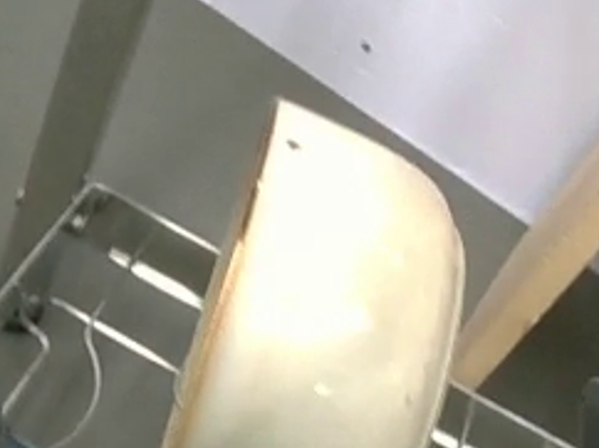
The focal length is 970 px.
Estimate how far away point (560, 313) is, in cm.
56.8
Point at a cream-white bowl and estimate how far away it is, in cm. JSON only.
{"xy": [310, 389], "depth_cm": 22.5}
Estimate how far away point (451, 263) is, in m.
0.256
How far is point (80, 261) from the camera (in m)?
0.437
